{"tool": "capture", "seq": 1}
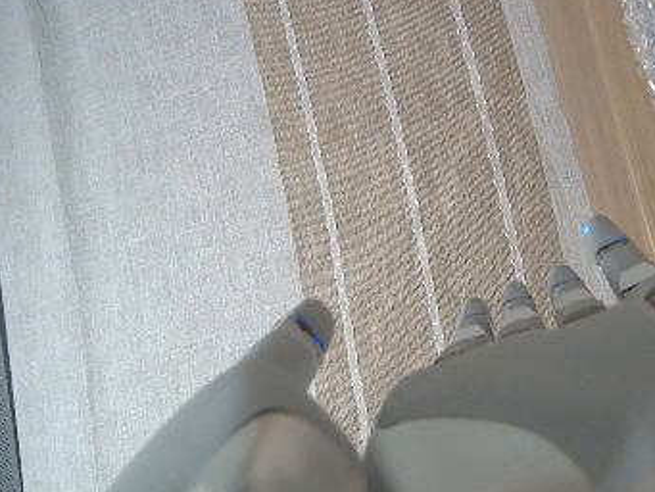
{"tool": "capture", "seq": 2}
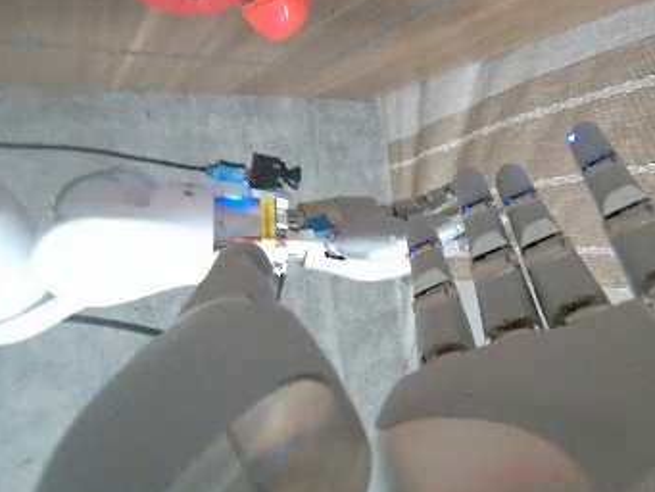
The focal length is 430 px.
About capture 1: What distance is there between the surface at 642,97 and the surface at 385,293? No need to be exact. 354 mm.
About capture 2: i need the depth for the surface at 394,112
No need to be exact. 994 mm.
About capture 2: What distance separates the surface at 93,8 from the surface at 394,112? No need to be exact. 647 mm.
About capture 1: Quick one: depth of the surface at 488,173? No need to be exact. 481 mm.
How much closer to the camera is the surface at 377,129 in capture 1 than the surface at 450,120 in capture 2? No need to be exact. 296 mm.
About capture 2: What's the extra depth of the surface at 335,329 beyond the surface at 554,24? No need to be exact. 509 mm.
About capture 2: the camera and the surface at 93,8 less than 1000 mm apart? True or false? True.
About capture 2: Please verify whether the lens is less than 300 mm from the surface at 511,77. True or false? False.
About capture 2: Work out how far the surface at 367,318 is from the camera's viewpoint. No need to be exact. 1094 mm.
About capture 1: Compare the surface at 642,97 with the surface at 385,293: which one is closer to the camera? The surface at 642,97.
